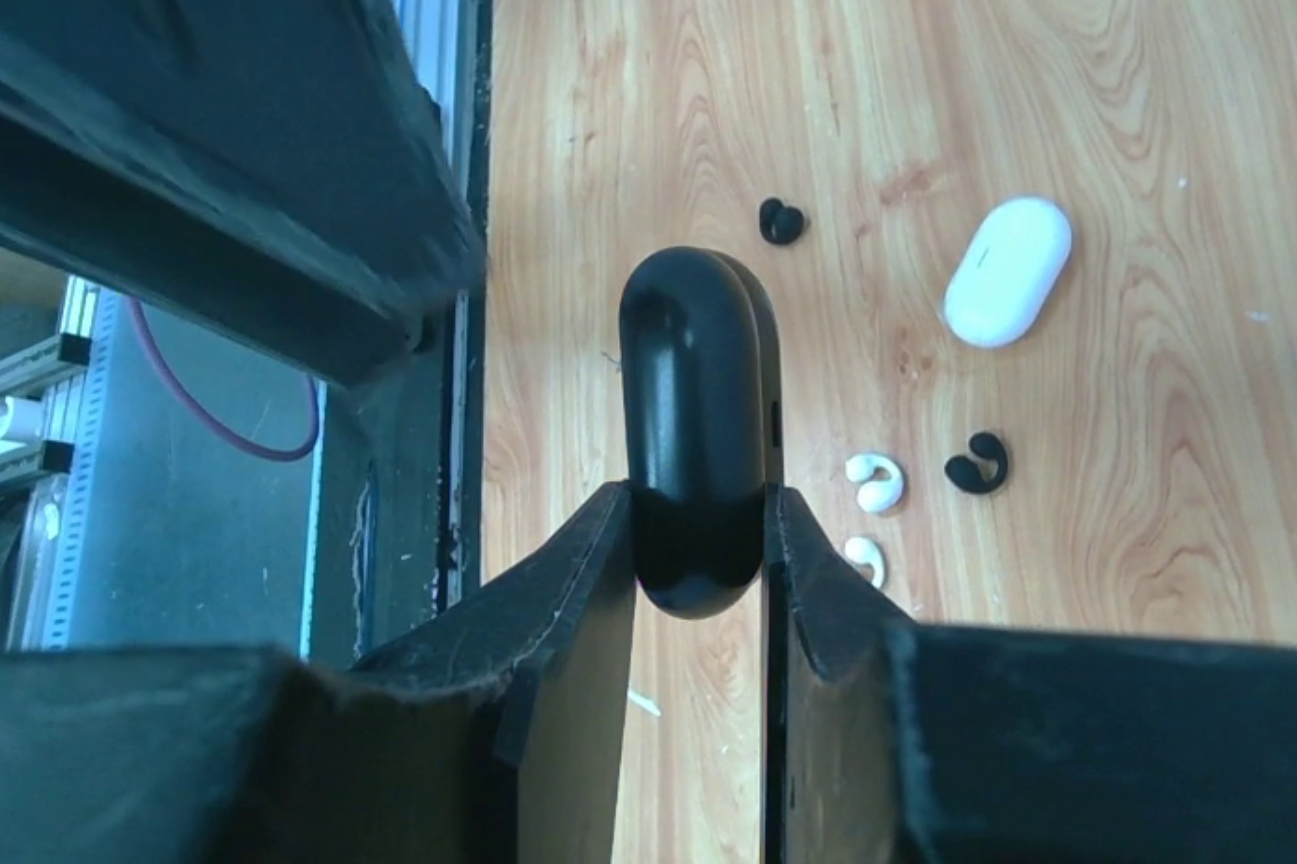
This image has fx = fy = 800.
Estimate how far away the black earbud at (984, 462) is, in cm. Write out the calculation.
Real span ~ 2.6 cm
Edges: (959, 488), (1002, 445)
Span in the image = sqrt((1002 - 959)**2 + (488 - 445)**2) = 61 px
Depth = focal length * real span / span in the image = 800 * 2.6 / 61 = 34.1 cm
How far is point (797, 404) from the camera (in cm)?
39.9
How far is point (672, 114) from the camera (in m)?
0.48
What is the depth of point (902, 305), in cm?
38.2
